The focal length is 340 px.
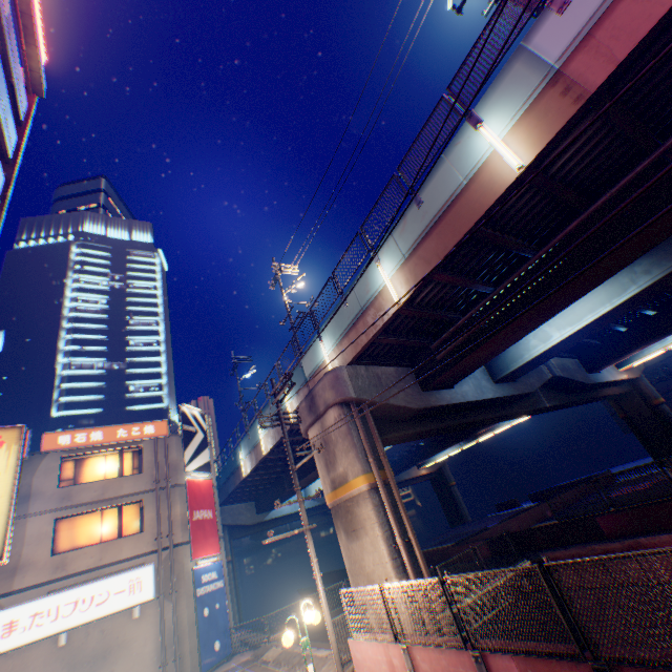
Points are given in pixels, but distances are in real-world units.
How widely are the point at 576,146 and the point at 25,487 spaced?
83.5ft

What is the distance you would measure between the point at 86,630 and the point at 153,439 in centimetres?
859

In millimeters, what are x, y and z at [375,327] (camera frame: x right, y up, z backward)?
(1462, 331, -12477)

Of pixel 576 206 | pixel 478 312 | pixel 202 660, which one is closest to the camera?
pixel 576 206

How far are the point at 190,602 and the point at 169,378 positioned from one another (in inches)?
1552

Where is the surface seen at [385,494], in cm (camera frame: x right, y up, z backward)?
(172, -546, -1160)

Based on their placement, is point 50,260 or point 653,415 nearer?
point 653,415

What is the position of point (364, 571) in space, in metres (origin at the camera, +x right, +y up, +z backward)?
(1.01, -8.20, -11.70)

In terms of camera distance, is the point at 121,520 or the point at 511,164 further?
the point at 121,520

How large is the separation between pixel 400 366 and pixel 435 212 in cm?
749

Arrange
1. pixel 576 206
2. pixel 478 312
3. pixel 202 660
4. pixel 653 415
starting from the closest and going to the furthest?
pixel 576 206, pixel 478 312, pixel 202 660, pixel 653 415

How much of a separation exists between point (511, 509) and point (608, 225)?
126ft

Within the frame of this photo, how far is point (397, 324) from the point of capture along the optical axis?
519 inches

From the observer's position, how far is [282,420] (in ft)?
44.5

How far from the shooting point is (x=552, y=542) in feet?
49.7

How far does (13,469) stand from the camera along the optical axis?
891cm

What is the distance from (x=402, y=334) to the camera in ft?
44.7

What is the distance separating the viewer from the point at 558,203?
9.68 m

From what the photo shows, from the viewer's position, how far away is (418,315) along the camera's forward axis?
12.2 metres

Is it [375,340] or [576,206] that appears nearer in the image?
[576,206]

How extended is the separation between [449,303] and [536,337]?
6.61 m

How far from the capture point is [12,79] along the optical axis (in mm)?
14531

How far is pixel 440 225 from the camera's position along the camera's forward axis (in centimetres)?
997
